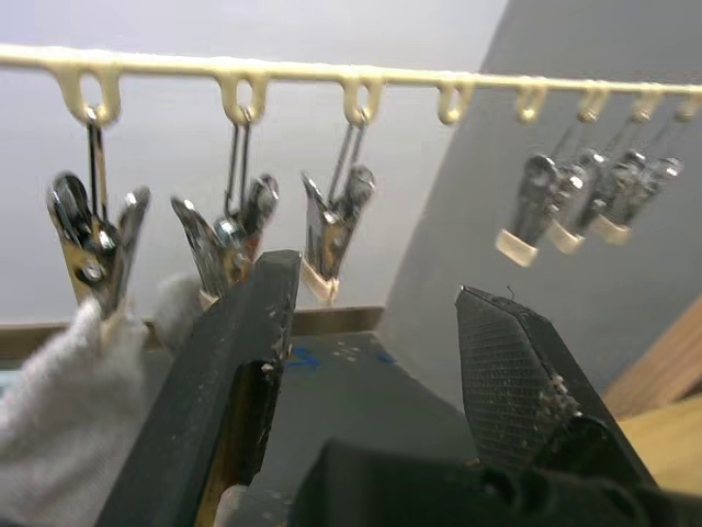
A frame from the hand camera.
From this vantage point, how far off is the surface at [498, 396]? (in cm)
7.8 cm.

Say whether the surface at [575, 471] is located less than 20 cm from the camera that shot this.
Yes.

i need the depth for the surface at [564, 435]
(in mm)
64 mm.

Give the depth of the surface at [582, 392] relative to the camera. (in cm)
6.6 cm.

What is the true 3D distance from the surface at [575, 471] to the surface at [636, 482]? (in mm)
8 mm.

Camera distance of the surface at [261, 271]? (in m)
0.085 m.

